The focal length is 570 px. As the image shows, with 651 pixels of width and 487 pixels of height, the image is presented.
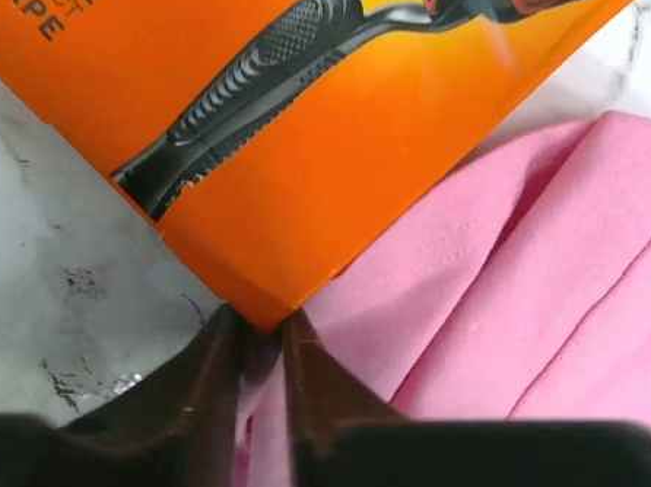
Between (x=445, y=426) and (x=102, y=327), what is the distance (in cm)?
12.3

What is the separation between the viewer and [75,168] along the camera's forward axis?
0.419 feet

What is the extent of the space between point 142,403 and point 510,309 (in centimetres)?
12.7

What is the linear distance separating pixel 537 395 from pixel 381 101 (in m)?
0.123

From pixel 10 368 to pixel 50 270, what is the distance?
0.027m

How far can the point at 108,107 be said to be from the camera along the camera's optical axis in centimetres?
10.6

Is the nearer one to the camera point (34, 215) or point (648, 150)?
point (34, 215)

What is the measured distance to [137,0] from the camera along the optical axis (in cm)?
10.3

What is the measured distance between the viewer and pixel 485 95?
0.138 meters

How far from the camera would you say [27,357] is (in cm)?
13.4

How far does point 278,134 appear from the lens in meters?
0.121

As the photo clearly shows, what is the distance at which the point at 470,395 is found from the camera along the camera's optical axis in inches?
7.19

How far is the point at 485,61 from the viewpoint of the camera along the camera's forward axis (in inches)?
5.32

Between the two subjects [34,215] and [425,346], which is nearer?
[34,215]

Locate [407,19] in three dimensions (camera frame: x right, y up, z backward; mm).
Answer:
(18, 49, -125)

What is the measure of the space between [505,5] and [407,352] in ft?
0.307

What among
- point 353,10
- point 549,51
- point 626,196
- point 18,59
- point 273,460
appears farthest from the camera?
point 626,196

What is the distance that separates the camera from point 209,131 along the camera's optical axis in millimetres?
115

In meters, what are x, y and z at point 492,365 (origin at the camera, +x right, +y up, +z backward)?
(0.052, -0.038, -0.183)

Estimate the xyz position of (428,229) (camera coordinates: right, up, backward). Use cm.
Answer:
(2.8, 0.4, -15.9)

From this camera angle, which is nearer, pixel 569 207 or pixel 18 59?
pixel 18 59

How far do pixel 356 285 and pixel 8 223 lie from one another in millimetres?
88

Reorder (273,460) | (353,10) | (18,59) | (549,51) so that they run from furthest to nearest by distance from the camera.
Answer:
(273,460) > (549,51) > (353,10) > (18,59)
